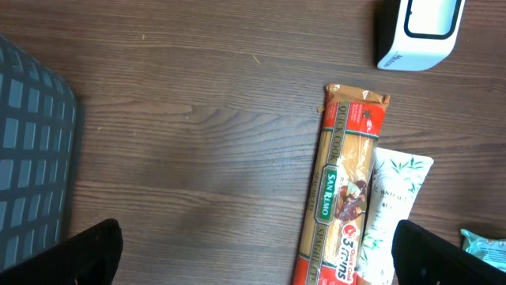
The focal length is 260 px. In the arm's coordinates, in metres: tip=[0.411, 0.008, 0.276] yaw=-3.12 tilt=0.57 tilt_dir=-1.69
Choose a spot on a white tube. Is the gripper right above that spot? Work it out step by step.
White tube: at (401, 169)
Where the gripper would land: (236, 186)
Offset right in the image ≈ 0.232 m
Offset up in the image ≈ 0.027 m
Image right, in the arm's axes = (cos(yaw), sin(yaw)) = (cos(-3.12), sin(-3.12)) = (-1.000, -0.022)
Image up, in the arm's axes = (-sin(yaw), cos(yaw)) = (0.022, -1.000)
Move = offset right * image right + offset up * image up = 0.232 * (-1.000, -0.022) + 0.027 * (0.022, -1.000) = (-0.231, -0.032) m
Target = tip + move = (0.411, 0.008) + (-0.231, -0.032) = (0.180, -0.024) m
Distance to move = sqrt((-0.231)^2 + (-0.032)^2) = 0.233 m
Lined up (within 0.02 m)? 0.233 >= 0.02, so no
